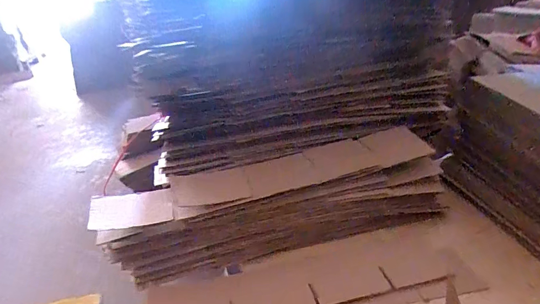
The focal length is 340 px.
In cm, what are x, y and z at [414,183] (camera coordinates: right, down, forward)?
(28.9, 6.3, 68.7)

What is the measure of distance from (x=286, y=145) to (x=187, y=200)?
26.6cm

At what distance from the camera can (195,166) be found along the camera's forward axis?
0.678 metres

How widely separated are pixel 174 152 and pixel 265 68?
27.5cm

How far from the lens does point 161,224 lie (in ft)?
1.763

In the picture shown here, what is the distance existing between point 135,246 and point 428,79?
2.388 ft

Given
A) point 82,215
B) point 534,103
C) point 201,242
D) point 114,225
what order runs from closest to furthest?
1. point 114,225
2. point 201,242
3. point 534,103
4. point 82,215

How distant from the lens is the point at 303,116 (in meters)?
0.743

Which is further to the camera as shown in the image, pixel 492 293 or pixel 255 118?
pixel 255 118

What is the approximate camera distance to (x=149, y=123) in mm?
1077

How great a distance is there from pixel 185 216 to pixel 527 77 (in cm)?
88.0

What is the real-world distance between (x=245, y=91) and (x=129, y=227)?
316 mm

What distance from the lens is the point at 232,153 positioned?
0.699 metres

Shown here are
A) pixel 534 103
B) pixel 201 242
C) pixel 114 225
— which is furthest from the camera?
pixel 534 103

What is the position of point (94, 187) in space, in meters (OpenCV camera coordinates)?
(-0.951, 0.190, 1.868)

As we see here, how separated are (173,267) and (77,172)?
5.480 feet

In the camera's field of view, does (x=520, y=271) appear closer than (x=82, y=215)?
Yes

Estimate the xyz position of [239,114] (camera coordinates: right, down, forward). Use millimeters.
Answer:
(-64, -79, 721)

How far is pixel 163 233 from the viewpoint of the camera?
543 millimetres

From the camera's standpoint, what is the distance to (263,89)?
65.9cm

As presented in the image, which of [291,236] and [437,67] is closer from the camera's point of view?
[291,236]

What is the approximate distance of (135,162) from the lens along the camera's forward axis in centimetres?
108.5

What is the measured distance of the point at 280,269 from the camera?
609mm
